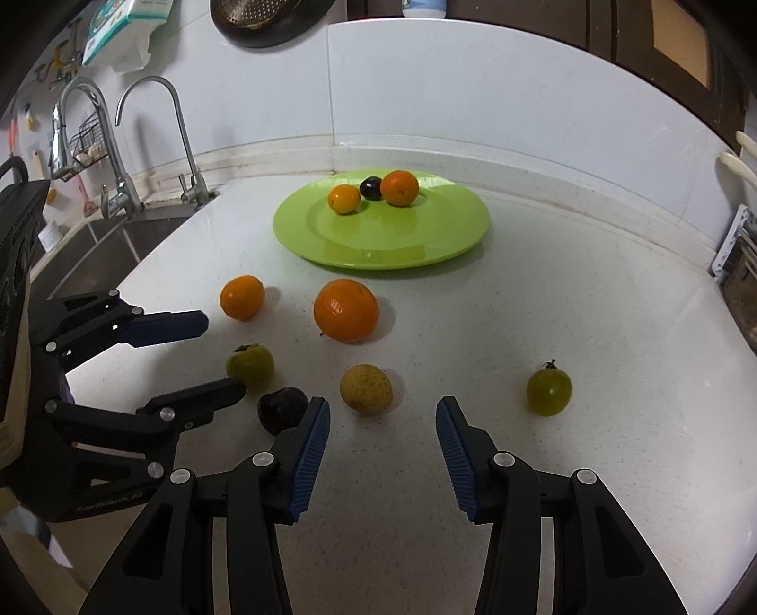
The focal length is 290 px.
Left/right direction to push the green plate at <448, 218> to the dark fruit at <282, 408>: left.
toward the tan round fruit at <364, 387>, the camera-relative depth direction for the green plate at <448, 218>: closer
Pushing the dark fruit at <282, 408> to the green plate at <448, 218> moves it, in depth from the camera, farther
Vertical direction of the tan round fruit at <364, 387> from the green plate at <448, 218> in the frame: down
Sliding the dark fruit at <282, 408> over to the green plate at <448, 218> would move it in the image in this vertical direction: up.
